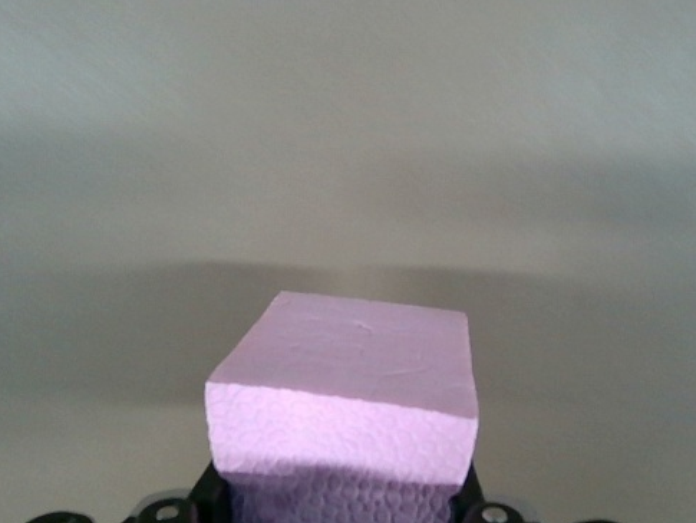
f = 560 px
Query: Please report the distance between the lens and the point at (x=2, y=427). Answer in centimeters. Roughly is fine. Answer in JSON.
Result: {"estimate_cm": 28}
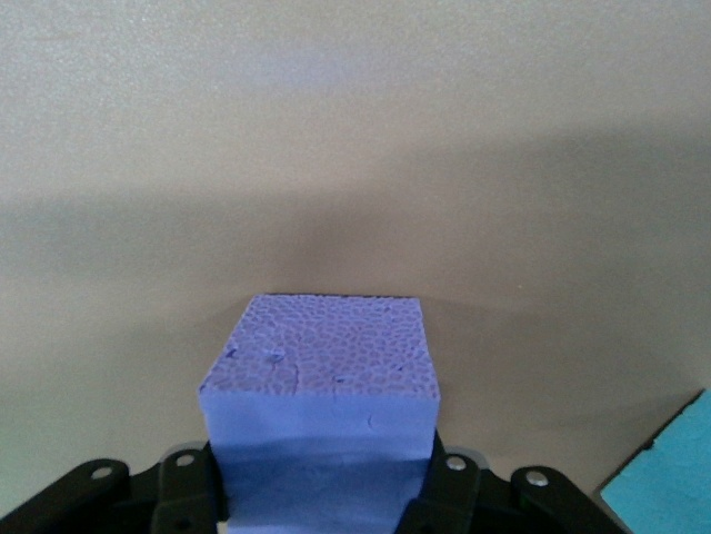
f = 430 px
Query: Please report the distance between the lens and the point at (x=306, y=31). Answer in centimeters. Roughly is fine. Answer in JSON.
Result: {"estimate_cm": 13}
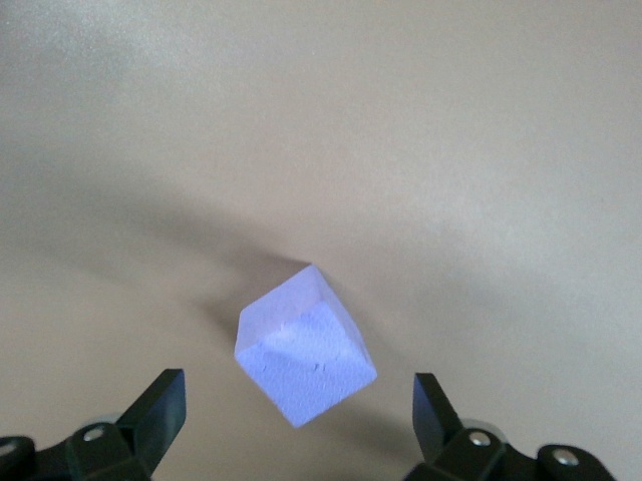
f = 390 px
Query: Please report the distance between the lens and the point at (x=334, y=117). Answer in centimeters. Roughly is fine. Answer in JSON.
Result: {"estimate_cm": 24}
